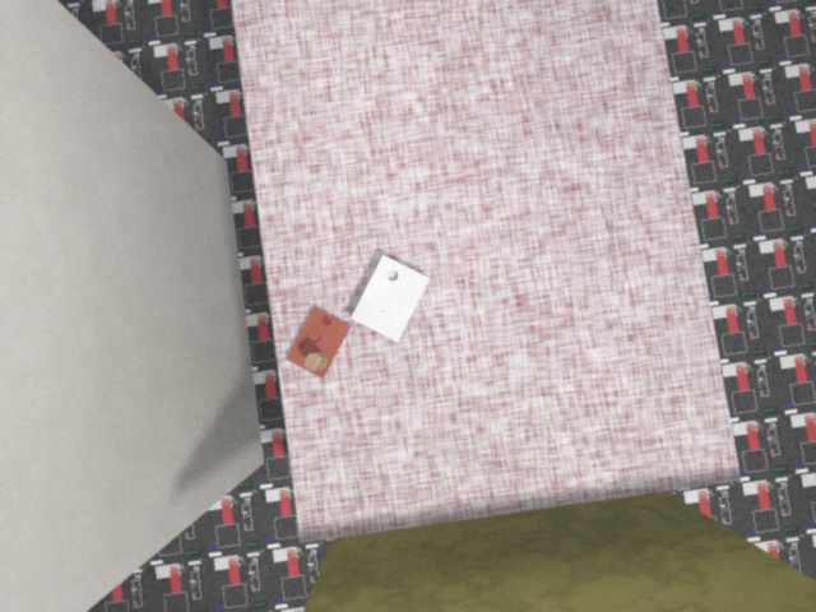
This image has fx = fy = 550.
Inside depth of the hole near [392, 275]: 1.6 centimeters
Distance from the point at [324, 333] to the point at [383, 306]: 11.5 centimeters
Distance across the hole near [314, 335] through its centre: 2.7 centimeters
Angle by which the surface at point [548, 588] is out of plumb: 0°
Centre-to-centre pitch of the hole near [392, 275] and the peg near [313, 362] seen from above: 19.5 centimeters
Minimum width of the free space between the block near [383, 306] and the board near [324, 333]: 1.2 centimeters
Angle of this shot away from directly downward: 3°
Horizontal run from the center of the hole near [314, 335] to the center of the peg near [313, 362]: 4.5 centimeters
